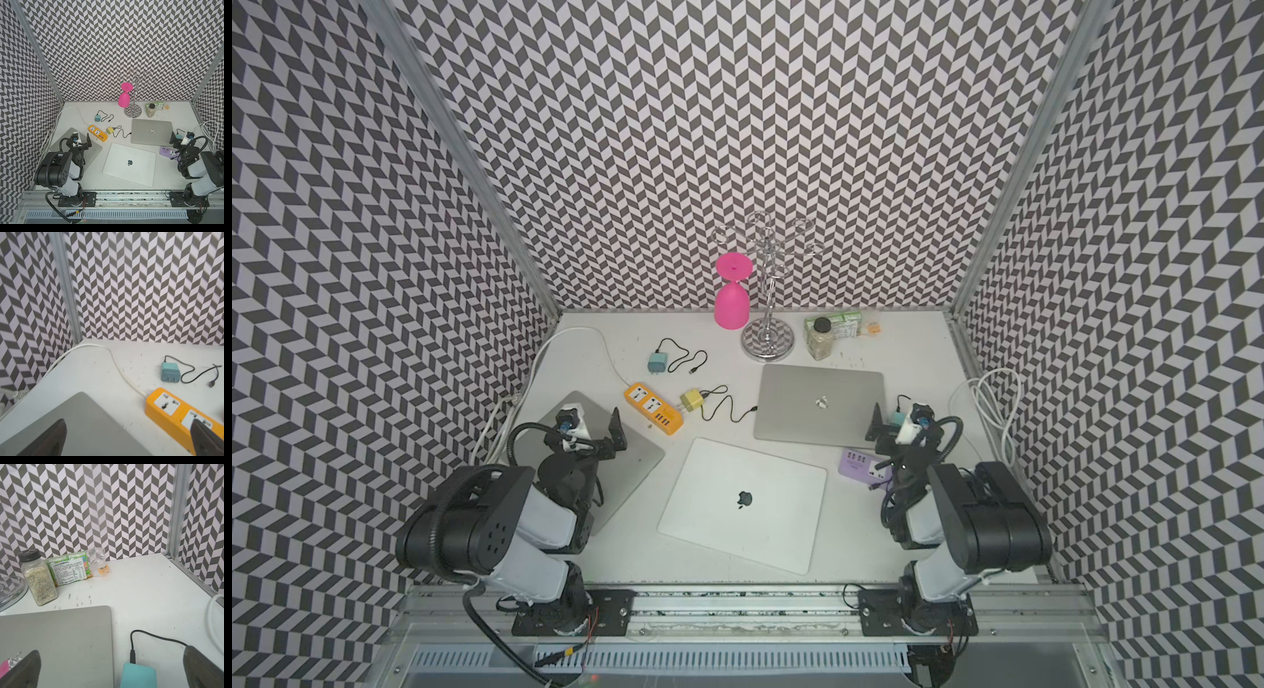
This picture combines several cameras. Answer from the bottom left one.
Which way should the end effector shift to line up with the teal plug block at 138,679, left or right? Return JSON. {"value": "right"}
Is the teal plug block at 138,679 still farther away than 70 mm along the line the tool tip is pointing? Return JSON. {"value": false}
